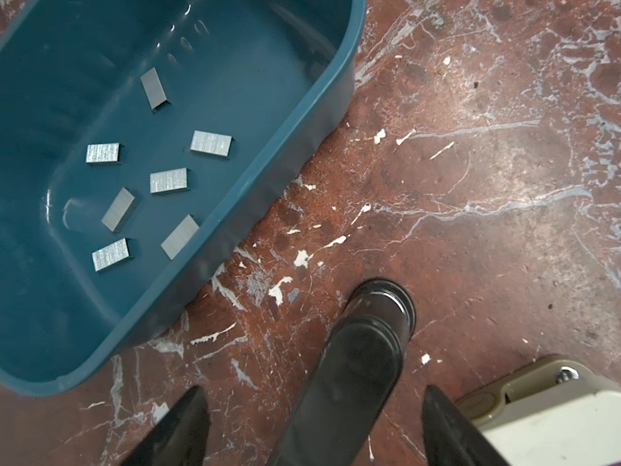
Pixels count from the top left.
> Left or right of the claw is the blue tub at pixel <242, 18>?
left
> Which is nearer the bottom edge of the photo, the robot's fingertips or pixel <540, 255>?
the robot's fingertips
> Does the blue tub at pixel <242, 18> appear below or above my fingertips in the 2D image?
above
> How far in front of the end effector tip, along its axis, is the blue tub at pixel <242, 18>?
~18.6 centimetres
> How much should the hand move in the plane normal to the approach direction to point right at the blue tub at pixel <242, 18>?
4.6 centimetres left, then 10.6 centimetres up
